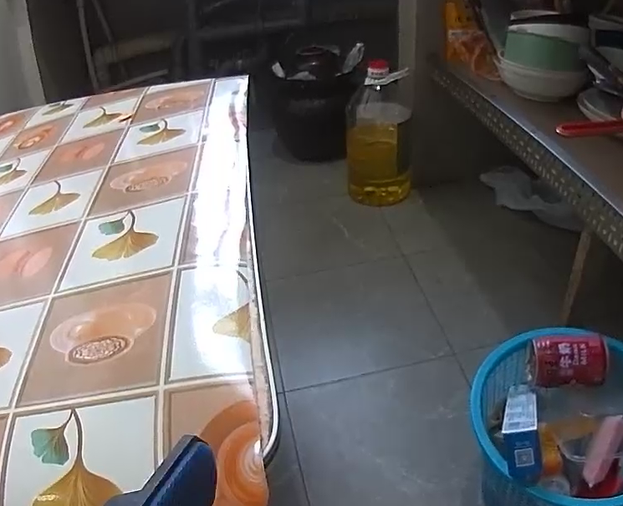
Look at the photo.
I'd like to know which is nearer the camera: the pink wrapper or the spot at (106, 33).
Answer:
The pink wrapper.
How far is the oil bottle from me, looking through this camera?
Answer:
1163 millimeters.
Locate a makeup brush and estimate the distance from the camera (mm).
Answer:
Can't see any makeup brush.
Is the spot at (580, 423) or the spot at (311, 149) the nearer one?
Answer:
The spot at (580, 423).
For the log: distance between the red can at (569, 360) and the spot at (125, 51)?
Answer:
1620 millimeters.
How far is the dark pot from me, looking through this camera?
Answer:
1317 millimeters.
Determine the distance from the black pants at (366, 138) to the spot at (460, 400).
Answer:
Not in this picture.
